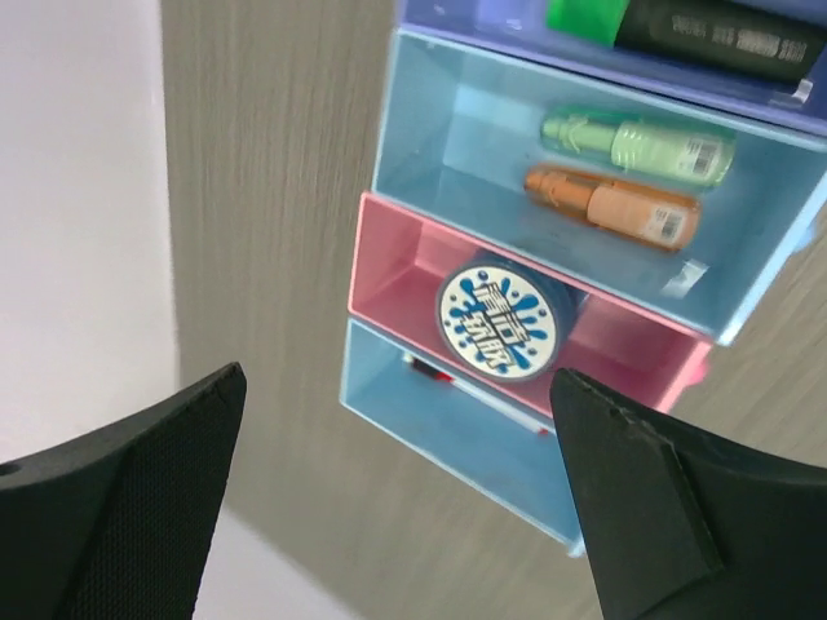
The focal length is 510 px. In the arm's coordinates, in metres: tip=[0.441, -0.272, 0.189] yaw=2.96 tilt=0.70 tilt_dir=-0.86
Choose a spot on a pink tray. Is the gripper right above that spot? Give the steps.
Pink tray: at (648, 358)
Where the gripper would land: (523, 274)
Error right in the image ~ 0.051 m
Error up in the image ~ -0.064 m
Image right, in the arm's axes = (cos(yaw), sin(yaw)) = (cos(2.96), sin(2.96)) = (-0.984, 0.181)
Image up, in the arm's axes = (-sin(yaw), cos(yaw)) = (-0.181, -0.984)
Move = error right * image right + error up * image up = 0.051 * (-0.984, 0.181) + (-0.064) * (-0.181, -0.984) = (-0.039, 0.072) m
New position = tip + move = (0.441, -0.272) + (-0.039, 0.072) = (0.402, -0.200) m
Length of the move = sqrt((-0.039)**2 + 0.072**2) = 0.082 m
Lined up (within 0.02 m)? 0.082 >= 0.02, so no
